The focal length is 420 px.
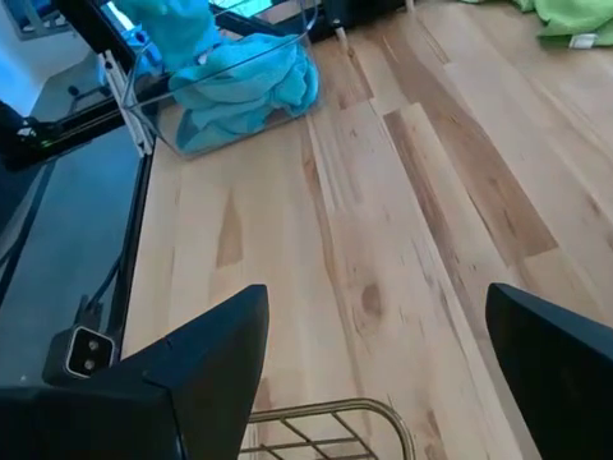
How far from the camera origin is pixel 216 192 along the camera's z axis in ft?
1.664

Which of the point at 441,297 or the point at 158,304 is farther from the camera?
the point at 158,304

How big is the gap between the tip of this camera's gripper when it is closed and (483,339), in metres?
0.221

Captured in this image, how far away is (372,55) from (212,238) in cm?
32.3

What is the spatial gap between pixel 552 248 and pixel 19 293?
228.3 centimetres

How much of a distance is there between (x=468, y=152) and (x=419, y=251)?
4.72 inches

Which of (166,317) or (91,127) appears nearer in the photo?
(166,317)

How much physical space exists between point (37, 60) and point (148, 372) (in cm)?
384.1

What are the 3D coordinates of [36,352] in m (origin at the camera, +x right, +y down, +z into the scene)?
(-1.065, 0.484, 1.730)

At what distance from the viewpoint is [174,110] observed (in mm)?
603

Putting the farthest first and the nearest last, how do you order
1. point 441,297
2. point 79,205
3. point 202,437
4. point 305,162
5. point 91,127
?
point 79,205 > point 91,127 > point 305,162 > point 441,297 > point 202,437

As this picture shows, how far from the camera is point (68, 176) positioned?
8.204 ft

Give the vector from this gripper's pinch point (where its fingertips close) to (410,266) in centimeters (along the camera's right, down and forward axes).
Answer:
(6.9, 1.2, 24.0)

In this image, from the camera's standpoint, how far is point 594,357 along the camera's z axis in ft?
0.207

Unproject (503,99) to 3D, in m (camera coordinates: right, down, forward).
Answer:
(0.208, -0.138, 0.418)

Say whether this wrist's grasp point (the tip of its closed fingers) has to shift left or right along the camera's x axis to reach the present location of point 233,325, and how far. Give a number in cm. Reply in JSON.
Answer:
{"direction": "left", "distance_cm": 3.5}

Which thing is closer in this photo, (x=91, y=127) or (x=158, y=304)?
(x=158, y=304)

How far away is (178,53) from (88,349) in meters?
0.329

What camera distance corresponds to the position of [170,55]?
492mm

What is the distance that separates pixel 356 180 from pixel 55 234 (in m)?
2.196

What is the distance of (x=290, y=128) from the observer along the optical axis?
0.528 meters

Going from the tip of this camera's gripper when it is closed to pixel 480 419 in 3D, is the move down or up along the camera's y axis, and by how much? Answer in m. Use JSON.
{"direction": "down", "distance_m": 0.107}

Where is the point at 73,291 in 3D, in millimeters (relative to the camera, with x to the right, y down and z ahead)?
(-997, 267, 1868)

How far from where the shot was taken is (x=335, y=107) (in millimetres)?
517

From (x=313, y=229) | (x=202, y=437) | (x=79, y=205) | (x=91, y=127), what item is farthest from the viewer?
(x=79, y=205)

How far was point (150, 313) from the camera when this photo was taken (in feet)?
1.423

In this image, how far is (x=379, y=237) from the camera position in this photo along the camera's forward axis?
0.378 meters
